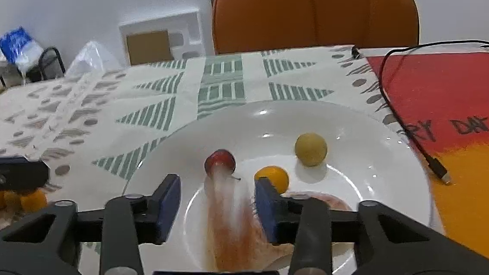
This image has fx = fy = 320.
Operator: I'm curious how wide the yellow-green fruit near (311, 146) is. Round it.
Robot: 0.03 metres.
Operator: How far apart, point to point, are the white plate near (369, 162) and the red fruit near (222, 156)? Round it.
Robot: 0.12 metres.
Operator: How far from the camera would you say the white plate is? Round it.
Robot: 0.23 metres.
